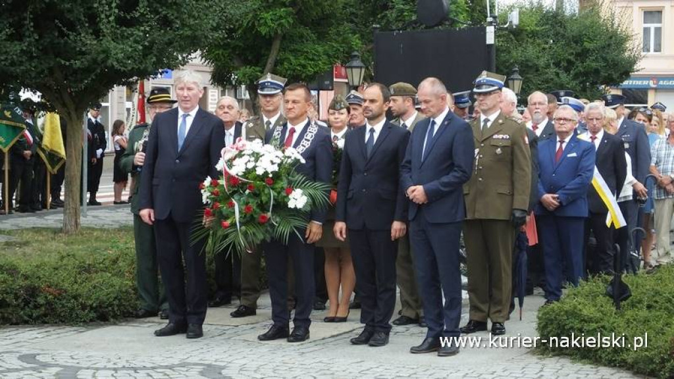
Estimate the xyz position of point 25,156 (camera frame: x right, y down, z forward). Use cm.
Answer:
(-531, -57, 1962)

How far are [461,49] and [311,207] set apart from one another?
228 inches

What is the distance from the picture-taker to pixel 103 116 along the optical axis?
139 ft

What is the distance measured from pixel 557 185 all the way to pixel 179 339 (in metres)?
3.96

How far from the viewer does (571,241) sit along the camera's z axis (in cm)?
1079

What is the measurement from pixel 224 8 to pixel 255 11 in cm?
1669

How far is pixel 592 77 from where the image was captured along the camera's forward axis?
46156 millimetres

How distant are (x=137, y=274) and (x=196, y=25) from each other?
6.47m

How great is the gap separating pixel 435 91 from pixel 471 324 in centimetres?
209

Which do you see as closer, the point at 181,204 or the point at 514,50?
the point at 181,204

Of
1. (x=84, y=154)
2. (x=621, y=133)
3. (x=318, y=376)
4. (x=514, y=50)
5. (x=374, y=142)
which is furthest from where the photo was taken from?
(x=514, y=50)

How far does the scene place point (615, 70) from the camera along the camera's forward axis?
46.1m

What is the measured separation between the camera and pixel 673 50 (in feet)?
204

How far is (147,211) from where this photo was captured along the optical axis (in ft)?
30.1

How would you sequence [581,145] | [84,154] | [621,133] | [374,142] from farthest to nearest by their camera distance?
1. [84,154]
2. [621,133]
3. [581,145]
4. [374,142]

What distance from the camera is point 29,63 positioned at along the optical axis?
1508 centimetres

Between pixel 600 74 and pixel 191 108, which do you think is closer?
pixel 191 108

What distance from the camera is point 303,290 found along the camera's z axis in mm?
9227

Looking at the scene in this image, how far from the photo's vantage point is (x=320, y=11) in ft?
115

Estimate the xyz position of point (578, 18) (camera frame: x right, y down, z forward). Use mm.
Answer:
(9990, -7073, 47625)

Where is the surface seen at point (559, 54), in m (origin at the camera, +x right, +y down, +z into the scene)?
(8.91, -5.38, 45.97)

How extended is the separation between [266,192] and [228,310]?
228cm

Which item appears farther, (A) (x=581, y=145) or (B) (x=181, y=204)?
(A) (x=581, y=145)
